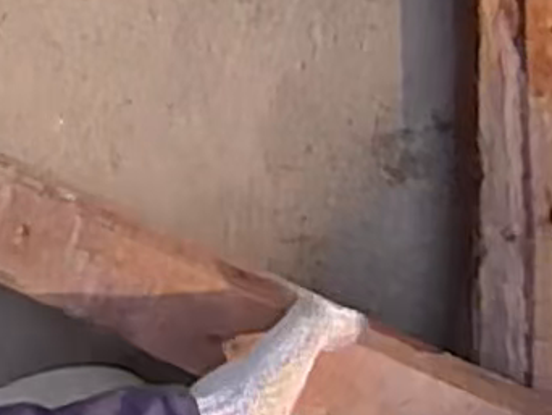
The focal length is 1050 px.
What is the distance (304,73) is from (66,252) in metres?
0.19

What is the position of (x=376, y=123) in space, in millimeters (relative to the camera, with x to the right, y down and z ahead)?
(63, -53, 663)

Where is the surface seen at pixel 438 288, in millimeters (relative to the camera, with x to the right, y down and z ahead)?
(101, 50, 670)

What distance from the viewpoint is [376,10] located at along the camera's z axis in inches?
25.99

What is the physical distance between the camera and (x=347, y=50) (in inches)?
25.80

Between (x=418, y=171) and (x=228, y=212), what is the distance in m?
0.12

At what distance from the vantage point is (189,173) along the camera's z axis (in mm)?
644

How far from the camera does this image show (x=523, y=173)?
2.065 feet

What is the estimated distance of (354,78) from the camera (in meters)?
0.66

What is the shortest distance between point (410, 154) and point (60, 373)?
25.4cm

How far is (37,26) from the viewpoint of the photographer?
621 millimetres

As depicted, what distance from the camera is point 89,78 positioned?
629mm

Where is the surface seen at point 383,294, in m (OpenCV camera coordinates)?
(0.067, 0.055, 0.668)

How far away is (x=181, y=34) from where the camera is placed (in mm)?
638

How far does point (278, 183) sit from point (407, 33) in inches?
4.93

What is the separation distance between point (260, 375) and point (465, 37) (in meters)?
0.27

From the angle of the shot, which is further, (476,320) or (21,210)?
(476,320)

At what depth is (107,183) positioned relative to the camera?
0.64 metres

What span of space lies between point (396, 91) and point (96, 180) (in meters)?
0.20
